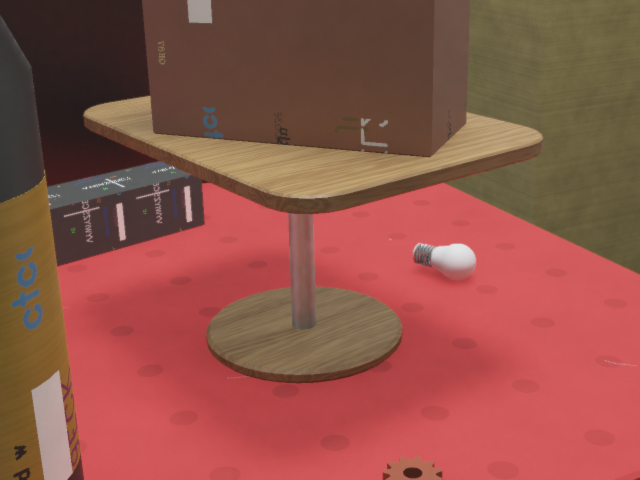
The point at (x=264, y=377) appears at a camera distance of 0.498 m.
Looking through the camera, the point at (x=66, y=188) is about 0.678 m away.
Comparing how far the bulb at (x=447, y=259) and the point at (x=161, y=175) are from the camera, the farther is the point at (x=161, y=175).
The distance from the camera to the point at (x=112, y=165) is 0.785 m.
